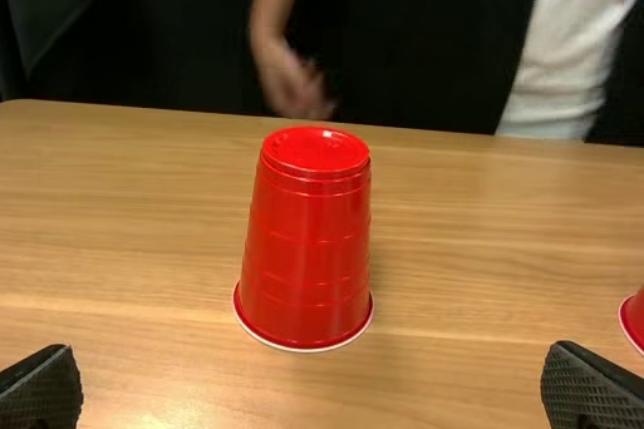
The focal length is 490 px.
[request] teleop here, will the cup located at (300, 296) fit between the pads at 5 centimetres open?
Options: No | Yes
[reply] No
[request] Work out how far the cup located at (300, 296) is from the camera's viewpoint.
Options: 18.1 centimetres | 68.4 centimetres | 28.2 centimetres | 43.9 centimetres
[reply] 28.2 centimetres
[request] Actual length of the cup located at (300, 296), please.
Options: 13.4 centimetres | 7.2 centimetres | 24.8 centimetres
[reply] 13.4 centimetres
